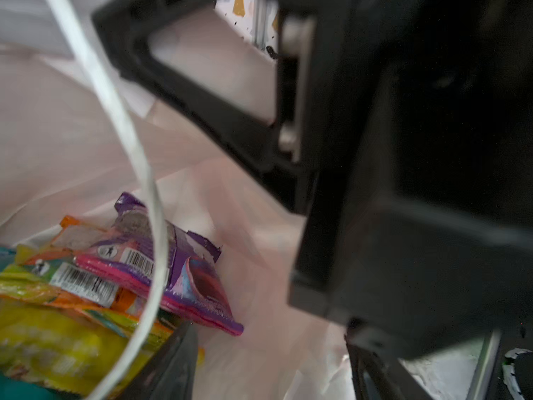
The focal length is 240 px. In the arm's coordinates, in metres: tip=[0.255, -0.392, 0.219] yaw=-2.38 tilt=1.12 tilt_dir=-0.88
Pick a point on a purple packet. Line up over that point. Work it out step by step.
Purple packet: pixel (195, 276)
Where the gripper would land: (271, 336)
Gap right in the picture ≈ -0.051 m
Gap up in the picture ≈ 0.060 m
Picture right, in the arm's axes = (cos(yaw), sin(yaw)) = (cos(-2.38), sin(-2.38)) = (-0.724, -0.690)
Picture up, in the arm's axes = (-sin(yaw), cos(yaw)) = (0.690, -0.724)
Move = gap right × picture right + gap up × picture up = -0.051 × (-0.724, -0.690) + 0.060 × (0.690, -0.724) = (0.078, -0.008) m
New position = tip + move = (0.255, -0.392) + (0.078, -0.008) = (0.333, -0.400) m
Length of the move = √(0.078² + (-0.008)²) = 0.078 m
Already lined up (within 0.02 m)? 0.078 ≥ 0.02, so no
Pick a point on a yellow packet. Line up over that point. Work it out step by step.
Yellow packet: pixel (33, 342)
Where the gripper would land: (271, 336)
Gap right in the picture ≈ -0.121 m
Gap up in the picture ≈ 0.005 m, after correcting for the viewing angle (in raw pixels, the point is below the landing spot)
Picture right, in the arm's axes = (cos(yaw), sin(yaw)) = (cos(-2.38), sin(-2.38)) = (-0.724, -0.690)
Picture up, in the arm's axes = (-sin(yaw), cos(yaw)) = (0.690, -0.724)
Move = gap right × picture right + gap up × picture up = -0.121 × (-0.724, -0.690) + 0.005 × (0.690, -0.724) = (0.091, 0.080) m
New position = tip + move = (0.255, -0.392) + (0.091, 0.080) = (0.346, -0.312) m
Length of the move = √(0.091² + 0.080²) = 0.121 m
Already lined up (within 0.02 m)? 0.121 ≥ 0.02, so no
